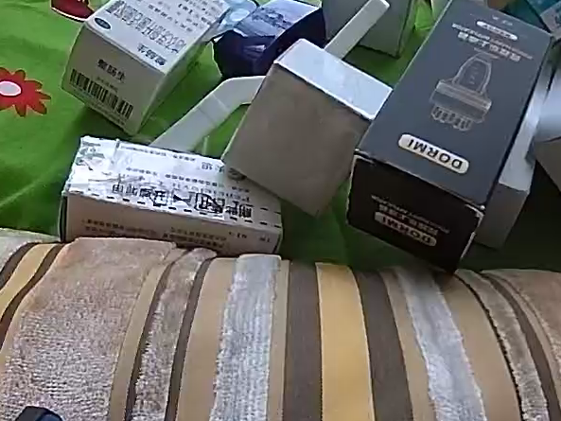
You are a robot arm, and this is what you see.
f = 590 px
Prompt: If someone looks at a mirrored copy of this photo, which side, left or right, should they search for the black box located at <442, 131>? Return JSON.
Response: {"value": "left"}

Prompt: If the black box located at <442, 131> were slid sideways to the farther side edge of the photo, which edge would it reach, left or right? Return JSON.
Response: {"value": "left"}

